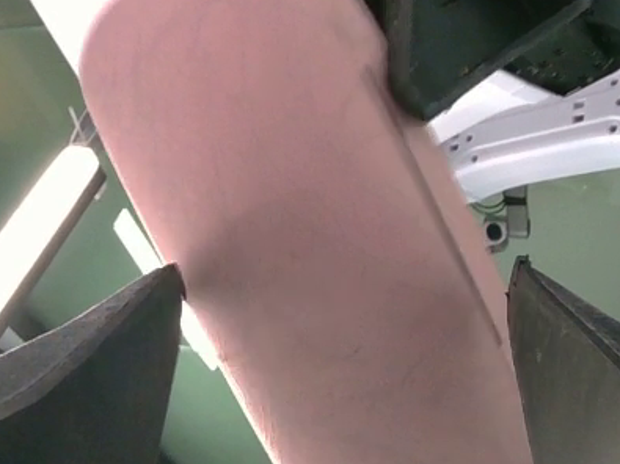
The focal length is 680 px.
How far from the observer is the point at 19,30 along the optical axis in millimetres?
1301

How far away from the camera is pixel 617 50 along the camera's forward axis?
0.32 metres

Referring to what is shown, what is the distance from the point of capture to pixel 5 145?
1579mm

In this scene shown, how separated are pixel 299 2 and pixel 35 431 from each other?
106mm

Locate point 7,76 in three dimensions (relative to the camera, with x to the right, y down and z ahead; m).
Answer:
(-0.616, -0.320, 1.403)

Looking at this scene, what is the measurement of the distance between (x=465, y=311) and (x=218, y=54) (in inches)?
3.23

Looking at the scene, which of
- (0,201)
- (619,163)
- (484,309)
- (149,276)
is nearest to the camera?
(149,276)

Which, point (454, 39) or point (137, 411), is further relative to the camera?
point (454, 39)

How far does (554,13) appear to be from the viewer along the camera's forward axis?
192 millimetres

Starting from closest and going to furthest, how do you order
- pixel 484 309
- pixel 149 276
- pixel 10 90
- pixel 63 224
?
1. pixel 149 276
2. pixel 484 309
3. pixel 63 224
4. pixel 10 90

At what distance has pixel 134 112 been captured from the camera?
157mm

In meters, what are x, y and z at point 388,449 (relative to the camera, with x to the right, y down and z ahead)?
(0.019, 0.052, 0.163)

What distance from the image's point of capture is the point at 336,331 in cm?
15.9

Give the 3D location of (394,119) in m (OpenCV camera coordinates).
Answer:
(0.020, -0.026, 0.156)

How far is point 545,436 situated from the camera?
120 mm

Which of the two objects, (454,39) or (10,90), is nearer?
(454,39)

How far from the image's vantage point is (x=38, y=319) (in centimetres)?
231.5

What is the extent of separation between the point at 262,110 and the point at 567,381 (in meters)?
0.09

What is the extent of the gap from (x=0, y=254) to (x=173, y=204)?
795mm

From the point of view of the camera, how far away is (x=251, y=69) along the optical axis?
5.97 inches

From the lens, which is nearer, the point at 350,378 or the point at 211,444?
the point at 350,378

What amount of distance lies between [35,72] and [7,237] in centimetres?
61.0

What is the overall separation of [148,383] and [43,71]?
1382mm
